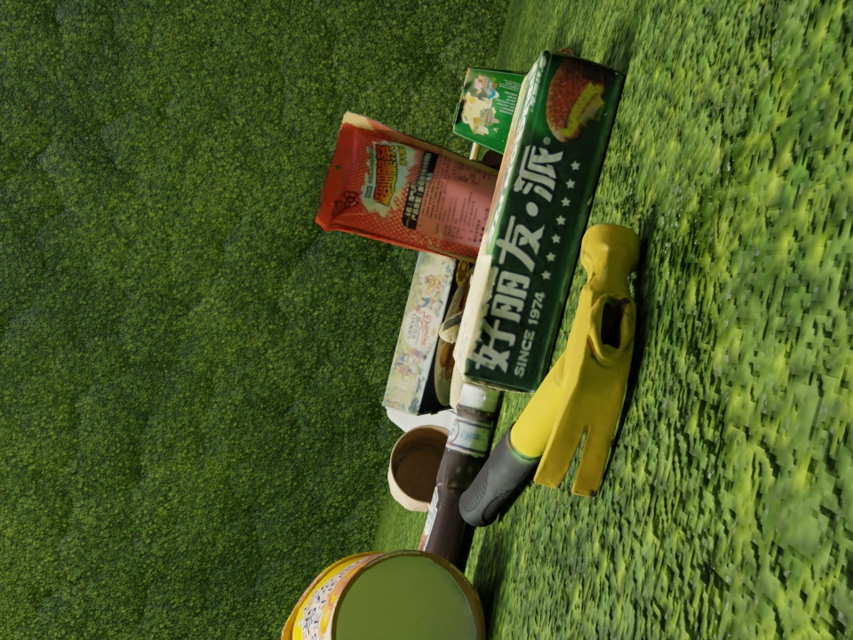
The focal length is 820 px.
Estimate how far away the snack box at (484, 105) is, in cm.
100.4
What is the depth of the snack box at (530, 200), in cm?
62.3
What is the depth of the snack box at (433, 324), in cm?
90.0
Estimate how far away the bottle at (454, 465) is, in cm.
76.3
